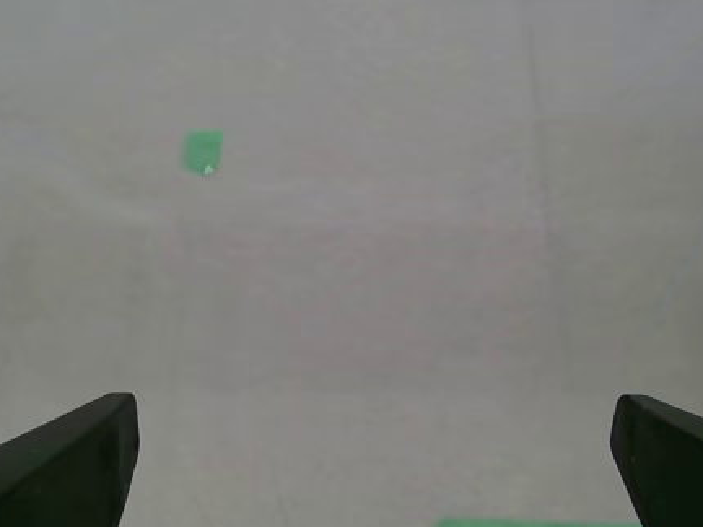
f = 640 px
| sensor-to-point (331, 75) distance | 0.353 meters. |
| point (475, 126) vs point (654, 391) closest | Point (654, 391). |
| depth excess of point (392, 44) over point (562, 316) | 0.069 meters. |
